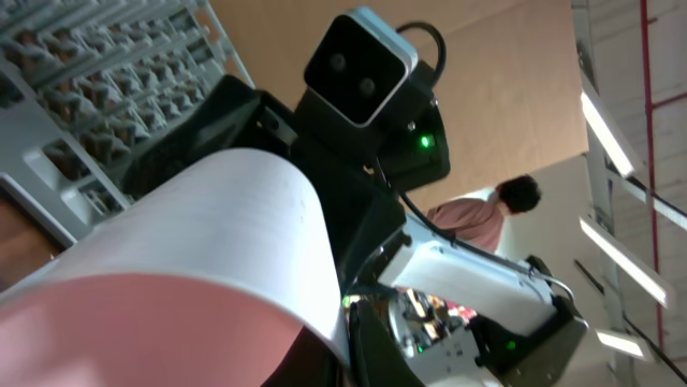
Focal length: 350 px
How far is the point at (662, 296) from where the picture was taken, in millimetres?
2833
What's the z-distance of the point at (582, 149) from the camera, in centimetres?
87.0
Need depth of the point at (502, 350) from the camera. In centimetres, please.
37.2
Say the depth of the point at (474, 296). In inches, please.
13.1
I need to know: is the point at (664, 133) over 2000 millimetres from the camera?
Yep.
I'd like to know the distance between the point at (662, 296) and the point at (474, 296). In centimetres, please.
359.6
